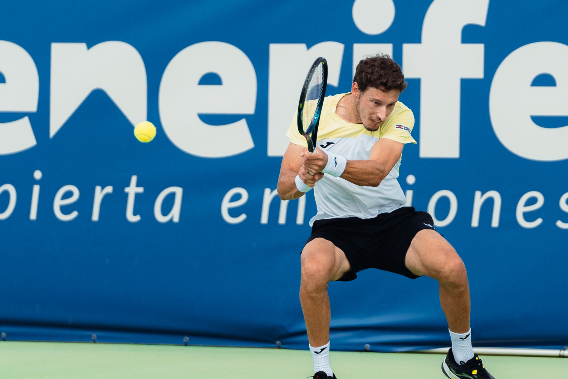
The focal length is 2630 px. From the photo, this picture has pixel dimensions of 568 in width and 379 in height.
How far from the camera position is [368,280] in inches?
545

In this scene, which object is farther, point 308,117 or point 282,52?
point 282,52

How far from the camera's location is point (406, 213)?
9.42 meters

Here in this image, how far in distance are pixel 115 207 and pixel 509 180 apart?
7.34ft

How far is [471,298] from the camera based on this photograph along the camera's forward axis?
13.7 metres

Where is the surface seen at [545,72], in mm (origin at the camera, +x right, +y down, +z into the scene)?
(1338, -601, 13488)

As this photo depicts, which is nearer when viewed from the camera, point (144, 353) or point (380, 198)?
point (380, 198)

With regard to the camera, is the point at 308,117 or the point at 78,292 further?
the point at 78,292

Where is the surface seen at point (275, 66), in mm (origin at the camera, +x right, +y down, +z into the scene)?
(-45, -658, 14043)

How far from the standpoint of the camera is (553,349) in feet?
44.1

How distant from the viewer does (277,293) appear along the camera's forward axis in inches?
549

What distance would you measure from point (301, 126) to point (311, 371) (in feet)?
9.86

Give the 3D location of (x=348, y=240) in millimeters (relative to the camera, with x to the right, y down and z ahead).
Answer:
(227, 179, 9240)

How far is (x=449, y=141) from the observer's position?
538 inches

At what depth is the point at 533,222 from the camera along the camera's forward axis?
13.5 metres

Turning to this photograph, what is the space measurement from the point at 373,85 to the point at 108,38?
557cm

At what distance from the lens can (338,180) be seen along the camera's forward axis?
9.32m

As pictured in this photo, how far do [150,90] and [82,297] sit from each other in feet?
3.95

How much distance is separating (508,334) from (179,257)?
6.24 feet

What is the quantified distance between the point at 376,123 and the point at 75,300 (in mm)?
5623

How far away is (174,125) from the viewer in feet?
46.7
